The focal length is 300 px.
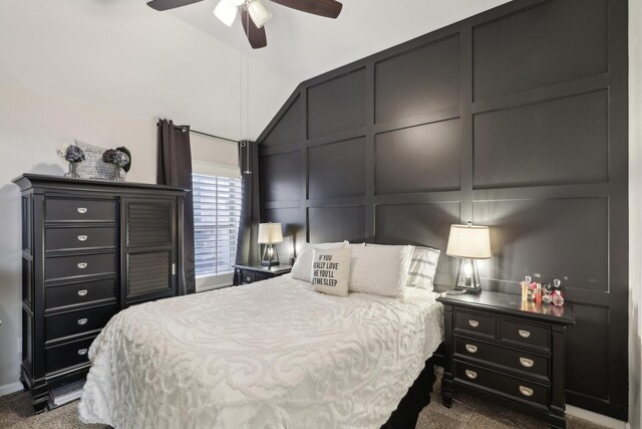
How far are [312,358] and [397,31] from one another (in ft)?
9.30

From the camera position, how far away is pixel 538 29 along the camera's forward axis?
226cm

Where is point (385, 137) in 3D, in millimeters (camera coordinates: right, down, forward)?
(658, -785, 3037)

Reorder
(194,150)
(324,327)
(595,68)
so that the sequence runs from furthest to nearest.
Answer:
1. (194,150)
2. (595,68)
3. (324,327)

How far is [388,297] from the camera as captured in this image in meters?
2.28

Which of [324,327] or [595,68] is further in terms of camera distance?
[595,68]

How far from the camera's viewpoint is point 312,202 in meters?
3.63

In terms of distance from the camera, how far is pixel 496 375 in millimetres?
2004

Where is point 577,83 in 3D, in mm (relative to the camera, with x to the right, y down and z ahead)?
(1793, -913, 2090)

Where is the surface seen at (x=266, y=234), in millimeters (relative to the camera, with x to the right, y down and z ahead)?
(-669, 246, 3656)

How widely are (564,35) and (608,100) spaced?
58 centimetres

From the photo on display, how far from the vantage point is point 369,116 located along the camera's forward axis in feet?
10.3

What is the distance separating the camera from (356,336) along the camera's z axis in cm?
157

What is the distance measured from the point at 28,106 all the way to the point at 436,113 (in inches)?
139

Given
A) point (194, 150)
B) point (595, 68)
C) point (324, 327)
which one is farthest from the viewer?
point (194, 150)

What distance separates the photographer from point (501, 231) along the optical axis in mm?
2377

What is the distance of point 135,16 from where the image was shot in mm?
2424

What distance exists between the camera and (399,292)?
2287mm

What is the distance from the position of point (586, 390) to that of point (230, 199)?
3.99m

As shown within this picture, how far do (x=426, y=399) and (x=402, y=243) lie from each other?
129 centimetres

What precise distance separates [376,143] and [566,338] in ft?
7.29

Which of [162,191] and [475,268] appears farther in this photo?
[162,191]

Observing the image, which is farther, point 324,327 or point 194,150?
point 194,150
